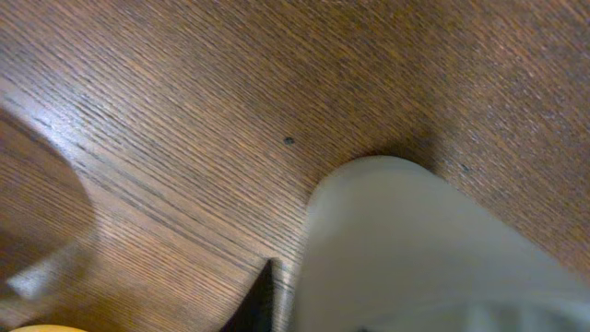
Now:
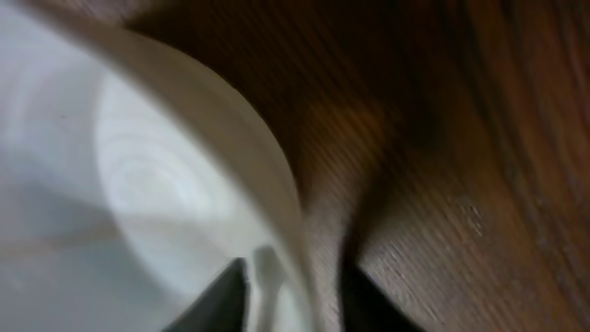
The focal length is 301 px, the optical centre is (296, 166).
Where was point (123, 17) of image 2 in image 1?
out of view
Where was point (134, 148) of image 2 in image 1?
out of view
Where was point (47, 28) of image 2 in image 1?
out of view
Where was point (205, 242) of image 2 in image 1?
out of view
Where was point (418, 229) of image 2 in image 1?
[45, 201]
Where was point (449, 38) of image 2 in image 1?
out of view
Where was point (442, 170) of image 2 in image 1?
[25, 163]
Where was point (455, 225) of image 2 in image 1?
[60, 192]
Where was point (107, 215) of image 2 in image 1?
out of view
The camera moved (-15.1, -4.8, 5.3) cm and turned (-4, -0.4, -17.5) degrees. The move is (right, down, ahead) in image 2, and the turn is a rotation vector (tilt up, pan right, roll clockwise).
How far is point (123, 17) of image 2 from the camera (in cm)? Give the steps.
Same point in image 1: out of view, so can't triangulate
Estimated depth ≈ 7.7 cm
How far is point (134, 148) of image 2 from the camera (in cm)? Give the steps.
Same point in image 1: out of view, so can't triangulate
Estimated depth ≈ 8.7 cm
